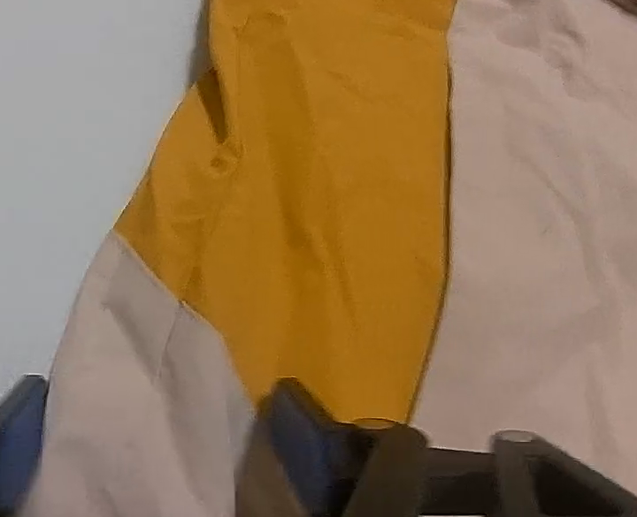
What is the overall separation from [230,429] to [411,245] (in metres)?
0.091

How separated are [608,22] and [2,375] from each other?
1.232 ft

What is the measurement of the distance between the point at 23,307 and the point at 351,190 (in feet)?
0.367

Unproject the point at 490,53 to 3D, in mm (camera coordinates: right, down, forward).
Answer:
(83, -93, 295)

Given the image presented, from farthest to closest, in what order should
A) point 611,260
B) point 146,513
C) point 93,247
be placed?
point 611,260 → point 93,247 → point 146,513

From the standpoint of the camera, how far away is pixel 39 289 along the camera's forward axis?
17.3 cm

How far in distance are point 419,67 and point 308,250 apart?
10.6 cm

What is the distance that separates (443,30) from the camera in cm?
28.8

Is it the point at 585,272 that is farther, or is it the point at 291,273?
the point at 585,272

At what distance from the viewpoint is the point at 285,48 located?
23.6cm

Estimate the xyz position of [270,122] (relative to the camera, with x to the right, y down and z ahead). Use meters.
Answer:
(-0.016, -0.046, 0.222)

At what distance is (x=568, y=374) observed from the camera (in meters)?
0.236

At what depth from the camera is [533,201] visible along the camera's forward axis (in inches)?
10.27

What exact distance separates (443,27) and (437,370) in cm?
16.0

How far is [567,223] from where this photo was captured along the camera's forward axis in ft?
0.864

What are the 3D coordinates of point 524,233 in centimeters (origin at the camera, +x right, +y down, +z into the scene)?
(8.1, -0.9, 25.2)

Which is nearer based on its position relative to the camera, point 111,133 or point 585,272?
point 111,133

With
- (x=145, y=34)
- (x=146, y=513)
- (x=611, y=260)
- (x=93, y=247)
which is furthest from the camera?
(x=611, y=260)

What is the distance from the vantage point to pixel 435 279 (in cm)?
22.5

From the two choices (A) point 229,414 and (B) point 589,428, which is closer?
(A) point 229,414

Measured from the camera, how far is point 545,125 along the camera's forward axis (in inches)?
11.12

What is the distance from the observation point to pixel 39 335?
0.168 metres

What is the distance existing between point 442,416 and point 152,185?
116 millimetres
